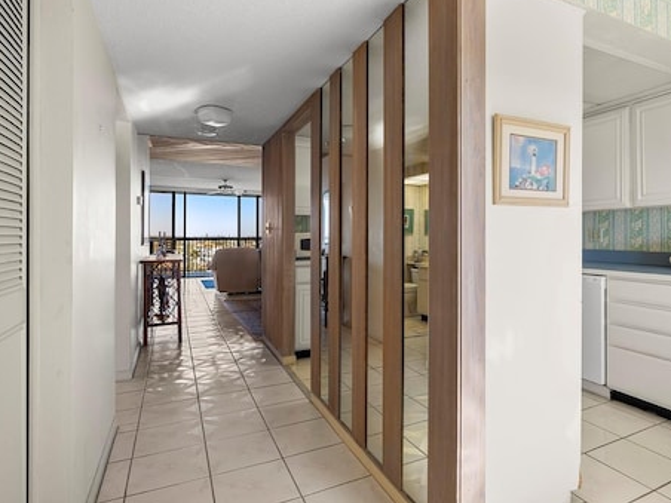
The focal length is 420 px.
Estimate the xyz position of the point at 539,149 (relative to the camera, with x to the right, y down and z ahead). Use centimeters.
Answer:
(83, -42, 159)

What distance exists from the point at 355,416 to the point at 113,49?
242 centimetres

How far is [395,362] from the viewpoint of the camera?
1.88 metres

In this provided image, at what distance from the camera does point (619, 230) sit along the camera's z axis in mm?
3381

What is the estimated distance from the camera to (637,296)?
8.52 ft

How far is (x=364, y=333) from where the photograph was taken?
2264 millimetres

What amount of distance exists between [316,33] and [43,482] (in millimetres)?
2213

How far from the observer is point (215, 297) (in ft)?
27.2

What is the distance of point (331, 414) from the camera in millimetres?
2745

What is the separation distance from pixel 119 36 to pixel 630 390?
12.4ft

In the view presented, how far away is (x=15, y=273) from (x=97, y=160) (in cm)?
79

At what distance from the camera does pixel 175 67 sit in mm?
2631

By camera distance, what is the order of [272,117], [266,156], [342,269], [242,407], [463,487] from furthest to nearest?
[266,156]
[272,117]
[242,407]
[342,269]
[463,487]

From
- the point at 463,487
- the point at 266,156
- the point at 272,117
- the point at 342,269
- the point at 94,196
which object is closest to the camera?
the point at 463,487

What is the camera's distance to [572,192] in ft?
5.51

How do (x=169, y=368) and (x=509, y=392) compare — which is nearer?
(x=509, y=392)

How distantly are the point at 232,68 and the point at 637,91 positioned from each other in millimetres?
2895

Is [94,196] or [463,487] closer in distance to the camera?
[463,487]

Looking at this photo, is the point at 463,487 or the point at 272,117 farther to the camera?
the point at 272,117

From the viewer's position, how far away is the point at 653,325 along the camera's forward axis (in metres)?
2.51

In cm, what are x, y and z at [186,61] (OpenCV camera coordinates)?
(-86, -112, 253)

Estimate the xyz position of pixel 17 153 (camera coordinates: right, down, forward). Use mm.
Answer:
(-1060, -334, 1537)

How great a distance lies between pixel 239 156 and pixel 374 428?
5452 mm
